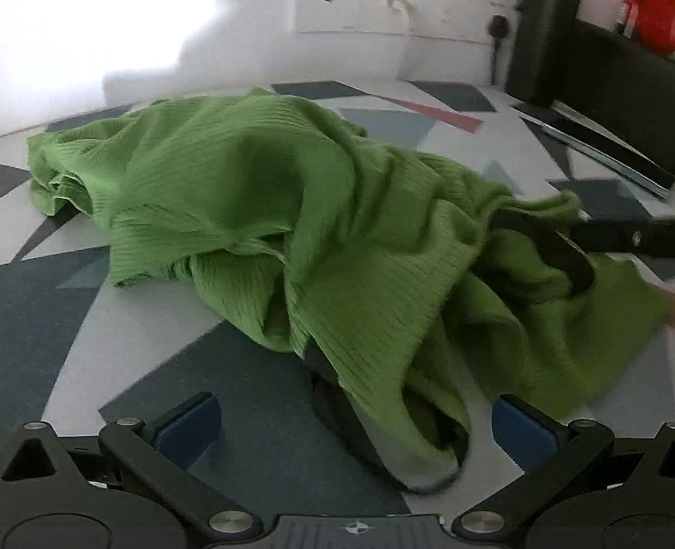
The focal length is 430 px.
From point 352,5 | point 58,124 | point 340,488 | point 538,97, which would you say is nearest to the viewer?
point 340,488

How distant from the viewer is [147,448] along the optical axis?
0.080 m

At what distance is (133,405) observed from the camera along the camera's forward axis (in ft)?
0.506

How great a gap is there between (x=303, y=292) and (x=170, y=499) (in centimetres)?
9.1

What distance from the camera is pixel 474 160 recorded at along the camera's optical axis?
353mm

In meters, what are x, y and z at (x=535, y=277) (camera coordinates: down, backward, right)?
(0.001, -0.171, 0.085)

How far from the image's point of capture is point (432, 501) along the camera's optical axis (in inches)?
5.25

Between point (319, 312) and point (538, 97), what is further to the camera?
point (538, 97)

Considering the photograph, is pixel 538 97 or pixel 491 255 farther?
pixel 538 97

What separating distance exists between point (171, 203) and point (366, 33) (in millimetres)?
436

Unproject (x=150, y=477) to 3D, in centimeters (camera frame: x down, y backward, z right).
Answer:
(3.8, -6.9, -3.6)

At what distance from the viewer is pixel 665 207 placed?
34.1 centimetres

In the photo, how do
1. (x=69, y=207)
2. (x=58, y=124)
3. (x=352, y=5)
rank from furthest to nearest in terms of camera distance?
(x=352, y=5), (x=58, y=124), (x=69, y=207)

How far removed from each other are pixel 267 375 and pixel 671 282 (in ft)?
0.945

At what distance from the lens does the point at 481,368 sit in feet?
0.572

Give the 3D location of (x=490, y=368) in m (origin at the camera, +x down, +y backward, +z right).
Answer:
(0.040, -0.171, 0.065)

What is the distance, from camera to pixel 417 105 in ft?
1.477

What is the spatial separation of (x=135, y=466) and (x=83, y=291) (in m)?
0.164

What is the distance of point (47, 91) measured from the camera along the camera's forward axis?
0.376 meters

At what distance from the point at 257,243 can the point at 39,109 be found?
0.427 m

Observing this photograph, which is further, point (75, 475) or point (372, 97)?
point (372, 97)

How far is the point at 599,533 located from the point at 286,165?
0.144 metres

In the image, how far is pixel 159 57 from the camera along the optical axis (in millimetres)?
411
